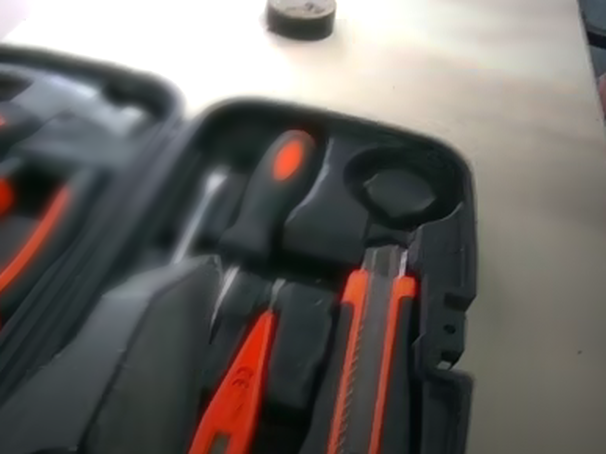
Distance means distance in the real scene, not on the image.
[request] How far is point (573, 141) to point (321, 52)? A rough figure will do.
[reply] Approx. 18 cm
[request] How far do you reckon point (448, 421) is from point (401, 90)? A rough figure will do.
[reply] Approx. 24 cm
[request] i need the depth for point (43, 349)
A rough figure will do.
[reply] Approx. 21 cm
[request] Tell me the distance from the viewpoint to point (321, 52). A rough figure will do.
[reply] Approx. 42 cm
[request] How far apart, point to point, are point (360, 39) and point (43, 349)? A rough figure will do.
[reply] Approx. 31 cm
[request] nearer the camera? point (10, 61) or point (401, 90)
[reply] Point (10, 61)
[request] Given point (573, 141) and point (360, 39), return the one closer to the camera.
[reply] Point (573, 141)
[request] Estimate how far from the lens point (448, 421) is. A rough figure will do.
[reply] Approx. 20 cm
